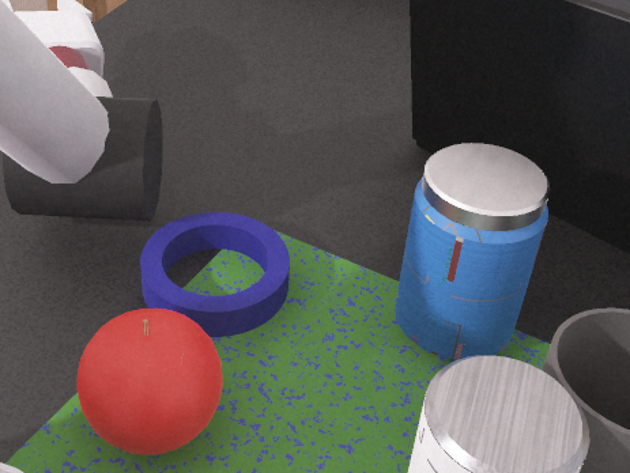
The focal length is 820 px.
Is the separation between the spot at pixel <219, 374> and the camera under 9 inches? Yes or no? No
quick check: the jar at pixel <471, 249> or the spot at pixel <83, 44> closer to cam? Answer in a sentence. The jar at pixel <471, 249> sits closer.
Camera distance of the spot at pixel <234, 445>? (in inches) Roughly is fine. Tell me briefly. Roughly 19 inches.
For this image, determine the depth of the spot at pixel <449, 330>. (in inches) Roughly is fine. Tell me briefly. Approximately 21 inches.
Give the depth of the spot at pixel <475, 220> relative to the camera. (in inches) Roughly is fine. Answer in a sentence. That's 19 inches.
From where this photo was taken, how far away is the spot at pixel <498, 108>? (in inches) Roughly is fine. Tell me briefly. 25 inches from the camera.
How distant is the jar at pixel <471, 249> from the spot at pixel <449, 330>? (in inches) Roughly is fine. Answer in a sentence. The distance is about 3 inches.
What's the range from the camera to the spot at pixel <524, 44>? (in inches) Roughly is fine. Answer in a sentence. It's about 23 inches away.
